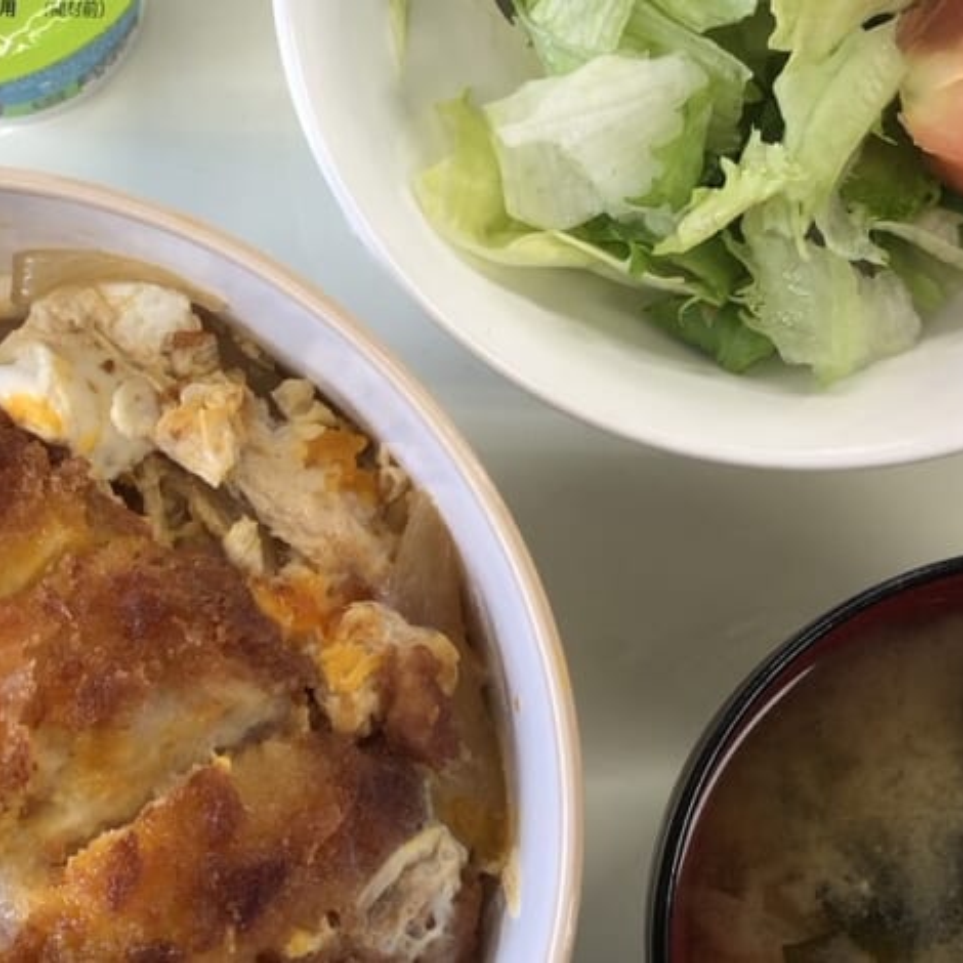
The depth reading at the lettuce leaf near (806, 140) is 28 cm.
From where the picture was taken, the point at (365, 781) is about 26 cm away.
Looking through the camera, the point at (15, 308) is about 27 cm away.
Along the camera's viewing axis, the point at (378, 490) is 27 cm out.
